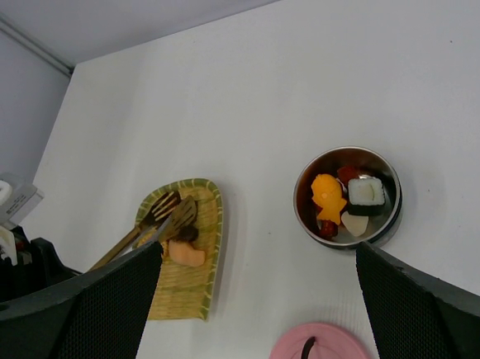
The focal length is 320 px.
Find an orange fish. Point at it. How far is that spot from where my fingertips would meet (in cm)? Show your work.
Where the fingertips would meet: at (256, 244), depth ≈ 14.9 cm
Orange fish: at (327, 197), depth ≈ 39.0 cm
Forward = object depth - fingertip depth = 39.0 - 14.9 = 24.1 cm
Right of the fingertips ≈ 8.0 cm
Down from the fingertips ≈ -2.4 cm
Total distance = √(forward² + right² + down²) = √(24.1² + 8.0² + (-2.4)²) = 25.5 cm
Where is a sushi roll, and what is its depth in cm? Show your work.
Pixel: (366, 191)
Edges: (365, 178), (365, 215)
Size in pixels = 215 - 178 = 37 px
Physical size ≈ 4.4 cm
Depth = focal length · physical size / size in pixels = 320 · 4.4 / 37 = 38.1 cm
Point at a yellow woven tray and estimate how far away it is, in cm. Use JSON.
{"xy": [184, 289], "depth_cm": 46.1}
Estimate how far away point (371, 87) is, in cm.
46.2
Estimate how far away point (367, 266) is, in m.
0.13
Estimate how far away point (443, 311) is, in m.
0.08
